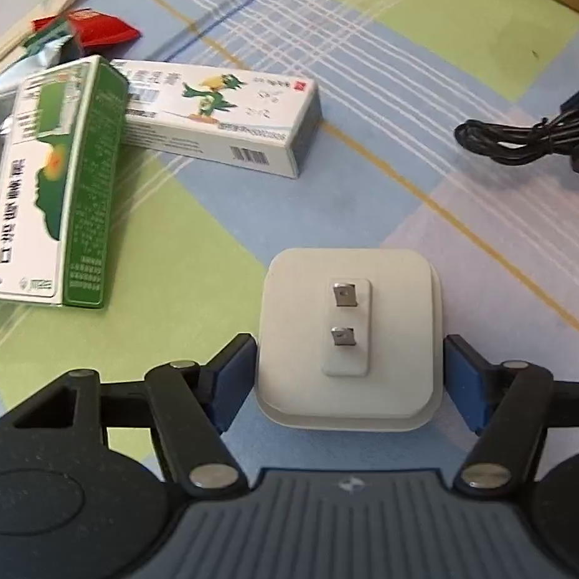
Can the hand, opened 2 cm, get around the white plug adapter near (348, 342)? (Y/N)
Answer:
N.
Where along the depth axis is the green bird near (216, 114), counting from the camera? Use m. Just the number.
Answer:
0.200
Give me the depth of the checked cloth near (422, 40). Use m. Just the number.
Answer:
0.246
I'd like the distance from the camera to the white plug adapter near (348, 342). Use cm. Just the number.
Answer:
13.6
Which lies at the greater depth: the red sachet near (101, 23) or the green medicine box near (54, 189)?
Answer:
red sachet
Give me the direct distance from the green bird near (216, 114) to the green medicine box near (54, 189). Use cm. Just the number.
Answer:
8.1
